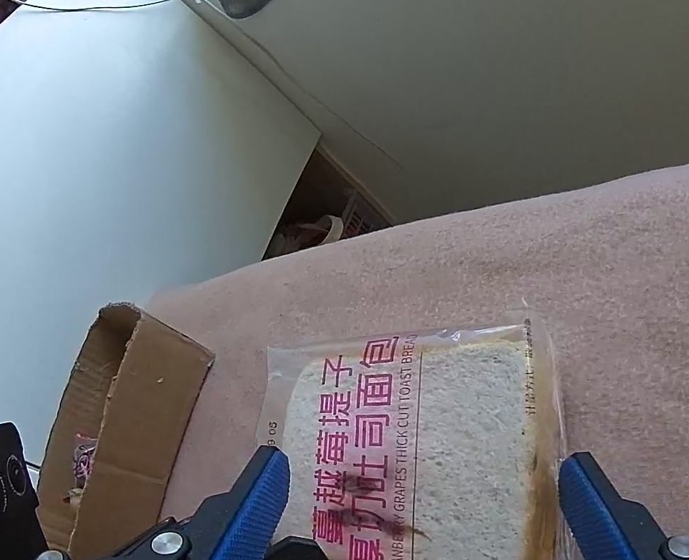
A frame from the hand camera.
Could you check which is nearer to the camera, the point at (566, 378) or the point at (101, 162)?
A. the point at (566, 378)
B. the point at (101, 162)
A
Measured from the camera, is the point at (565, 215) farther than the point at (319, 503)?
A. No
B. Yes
B
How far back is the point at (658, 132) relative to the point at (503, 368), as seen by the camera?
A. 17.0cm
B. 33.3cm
B
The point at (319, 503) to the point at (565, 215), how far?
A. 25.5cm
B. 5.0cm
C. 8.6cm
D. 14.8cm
D
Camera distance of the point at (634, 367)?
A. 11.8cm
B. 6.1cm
A
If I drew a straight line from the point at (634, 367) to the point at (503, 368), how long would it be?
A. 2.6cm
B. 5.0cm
B
